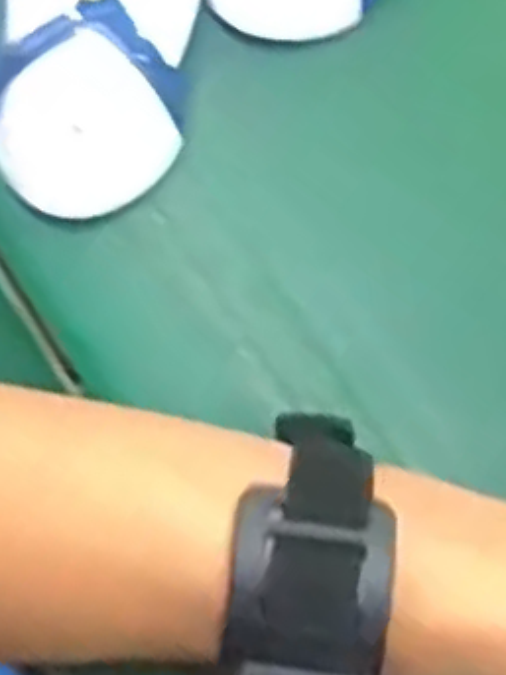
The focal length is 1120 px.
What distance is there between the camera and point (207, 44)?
38.5cm

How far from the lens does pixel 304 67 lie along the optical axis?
1.300ft

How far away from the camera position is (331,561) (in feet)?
0.854

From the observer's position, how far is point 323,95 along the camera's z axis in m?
0.398

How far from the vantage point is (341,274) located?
392 mm

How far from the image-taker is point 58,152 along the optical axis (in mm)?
360

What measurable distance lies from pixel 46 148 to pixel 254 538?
159 millimetres

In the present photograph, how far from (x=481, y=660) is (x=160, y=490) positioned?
0.287 feet

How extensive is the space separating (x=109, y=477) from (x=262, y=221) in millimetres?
127

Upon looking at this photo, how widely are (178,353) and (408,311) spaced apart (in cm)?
8.2

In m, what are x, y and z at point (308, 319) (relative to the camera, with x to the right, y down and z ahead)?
(0.018, -0.007, 0.383)

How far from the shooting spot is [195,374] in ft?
1.207

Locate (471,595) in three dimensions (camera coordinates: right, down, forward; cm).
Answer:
(4.8, 5.5, 26.1)

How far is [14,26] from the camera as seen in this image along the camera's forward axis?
0.357 meters

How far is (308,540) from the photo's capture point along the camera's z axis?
26.2 centimetres

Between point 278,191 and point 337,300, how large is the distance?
1.71 inches

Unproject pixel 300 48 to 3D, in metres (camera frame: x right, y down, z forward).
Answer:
(0.017, -0.104, 0.396)
